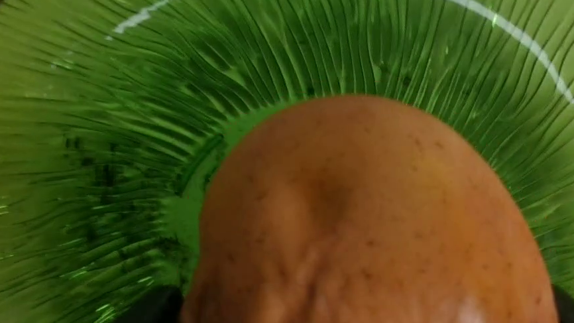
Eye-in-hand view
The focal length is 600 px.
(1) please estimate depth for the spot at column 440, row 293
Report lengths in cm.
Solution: Somewhere near 8.3 cm.
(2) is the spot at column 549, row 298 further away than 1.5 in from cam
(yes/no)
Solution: Yes.
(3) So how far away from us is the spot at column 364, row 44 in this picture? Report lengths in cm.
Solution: It's 22.3 cm away.
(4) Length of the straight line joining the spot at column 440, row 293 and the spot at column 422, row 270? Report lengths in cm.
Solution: I'd say 0.4 cm.
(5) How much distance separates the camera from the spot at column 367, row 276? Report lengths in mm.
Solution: I'd say 84 mm.
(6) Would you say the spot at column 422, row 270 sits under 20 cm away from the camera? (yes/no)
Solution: Yes.
